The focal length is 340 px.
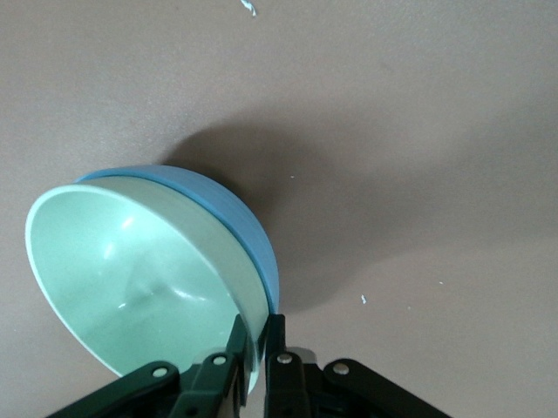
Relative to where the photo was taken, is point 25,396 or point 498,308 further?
point 25,396

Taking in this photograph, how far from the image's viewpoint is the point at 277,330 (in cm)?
14.2

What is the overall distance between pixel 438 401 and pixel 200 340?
179mm

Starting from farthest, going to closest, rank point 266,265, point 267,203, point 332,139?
point 267,203 > point 332,139 > point 266,265

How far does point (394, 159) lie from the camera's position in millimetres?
178

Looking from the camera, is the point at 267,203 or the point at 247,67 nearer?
the point at 247,67

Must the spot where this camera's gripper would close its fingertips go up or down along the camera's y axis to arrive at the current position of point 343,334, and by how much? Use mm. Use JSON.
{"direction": "down", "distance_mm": 27}

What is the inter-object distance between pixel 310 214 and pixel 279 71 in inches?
3.18

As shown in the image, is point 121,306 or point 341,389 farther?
point 121,306

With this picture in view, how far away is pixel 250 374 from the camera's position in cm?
14.0

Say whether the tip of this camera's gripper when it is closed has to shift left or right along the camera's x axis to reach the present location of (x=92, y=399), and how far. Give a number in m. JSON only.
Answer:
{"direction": "left", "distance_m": 0.044}

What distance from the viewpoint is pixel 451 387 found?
9.29 inches

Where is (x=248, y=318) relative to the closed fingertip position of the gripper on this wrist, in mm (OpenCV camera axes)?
(-2, -16, -29)

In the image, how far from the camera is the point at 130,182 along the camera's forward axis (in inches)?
5.48

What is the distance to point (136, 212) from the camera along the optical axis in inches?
7.78

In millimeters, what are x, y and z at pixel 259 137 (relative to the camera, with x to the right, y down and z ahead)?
(-12, -40, 186)

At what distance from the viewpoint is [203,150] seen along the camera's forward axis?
195 mm

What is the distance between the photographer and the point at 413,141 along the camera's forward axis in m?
0.17

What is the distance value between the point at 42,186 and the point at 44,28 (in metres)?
0.10

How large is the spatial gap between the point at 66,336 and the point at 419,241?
296 millimetres

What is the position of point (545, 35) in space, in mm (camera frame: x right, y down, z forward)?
(114, -76, 145)

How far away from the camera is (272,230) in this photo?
209mm

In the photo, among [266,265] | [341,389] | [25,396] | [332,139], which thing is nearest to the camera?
[341,389]

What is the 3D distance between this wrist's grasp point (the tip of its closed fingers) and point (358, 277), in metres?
0.08

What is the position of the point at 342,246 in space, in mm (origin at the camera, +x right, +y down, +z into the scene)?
(37, 22, 205)

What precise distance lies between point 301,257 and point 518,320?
0.14m

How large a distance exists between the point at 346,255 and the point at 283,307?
0.06 m
